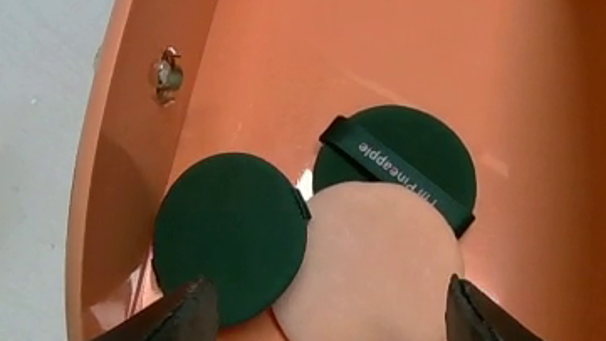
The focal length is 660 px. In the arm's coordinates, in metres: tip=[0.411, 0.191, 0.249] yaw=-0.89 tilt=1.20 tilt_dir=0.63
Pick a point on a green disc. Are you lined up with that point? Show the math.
Green disc: pixel (232, 219)
Where the gripper would land if it went straight down: (317, 325)
Gap right in the image ≈ -0.026 m
Gap up in the image ≈ 0.030 m
Image right, in the arm's axes = (cos(yaw), sin(yaw)) = (cos(-0.89), sin(-0.89)) = (0.629, -0.777)
Image up, in the arm's axes = (-sin(yaw), cos(yaw)) = (0.777, 0.629)
Move = gap right × image right + gap up × image up = -0.026 × (0.629, -0.777) + 0.030 × (0.777, 0.629) = (0.007, 0.039) m
Goal = tip + move = (0.411, 0.191) + (0.007, 0.039) = (0.418, 0.230) m
Distance to move = √(0.007² + 0.039²) = 0.040 m
Lined up (within 0.02 m)? 0.040 ≥ 0.02, so no
